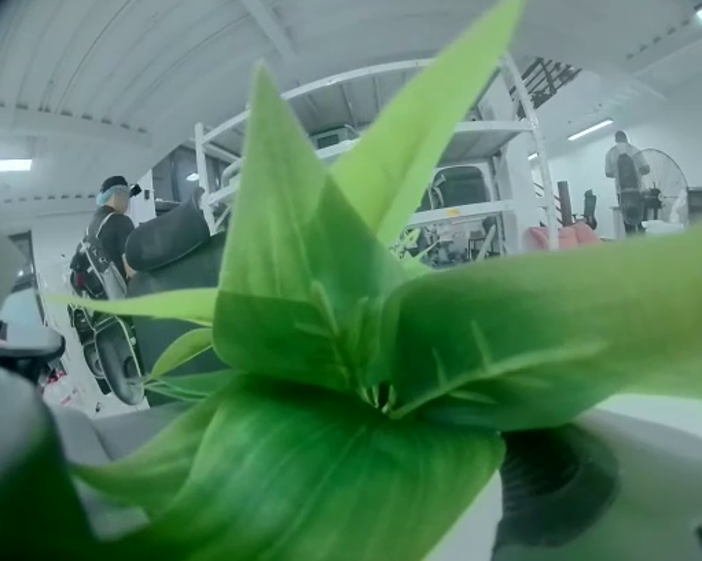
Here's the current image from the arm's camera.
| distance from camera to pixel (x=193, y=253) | 45.4 cm |
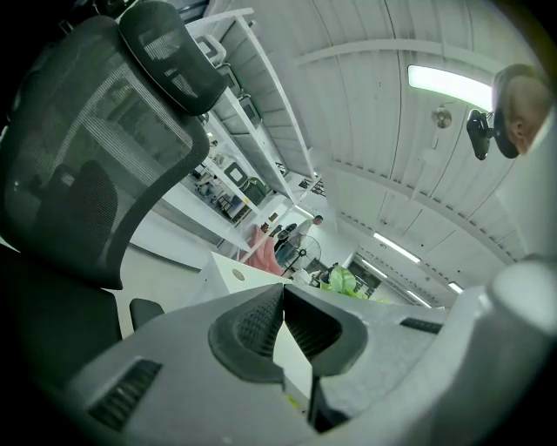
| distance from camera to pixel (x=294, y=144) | 136.2 cm |
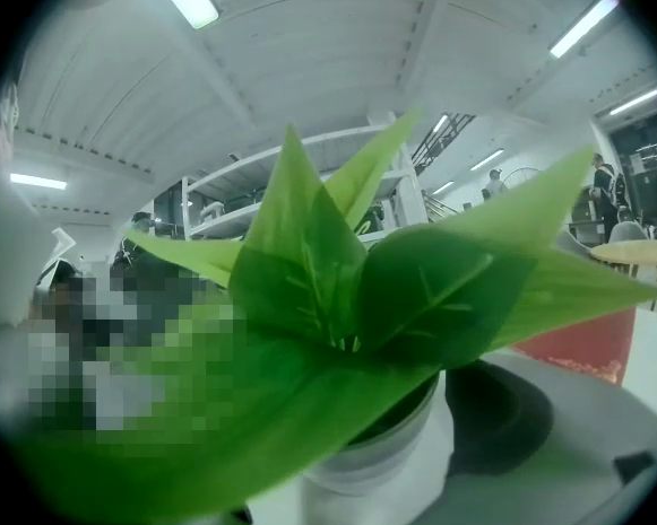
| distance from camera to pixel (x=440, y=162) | 377.0 cm |
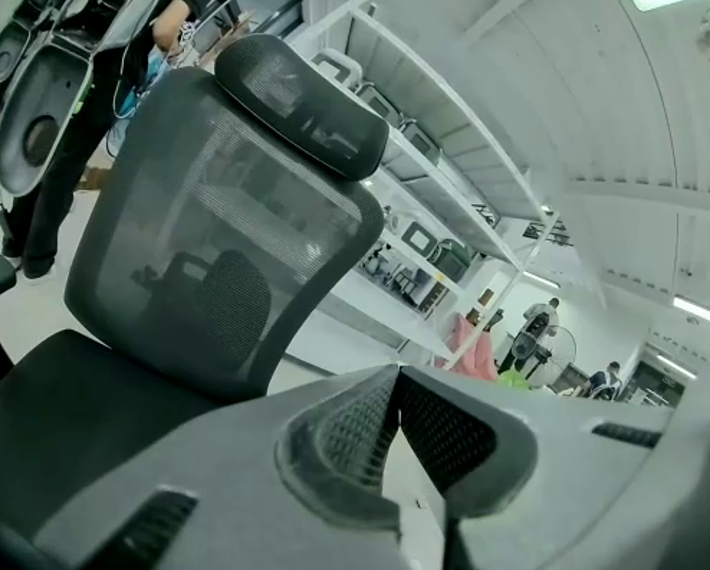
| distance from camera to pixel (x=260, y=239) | 36.6 cm |
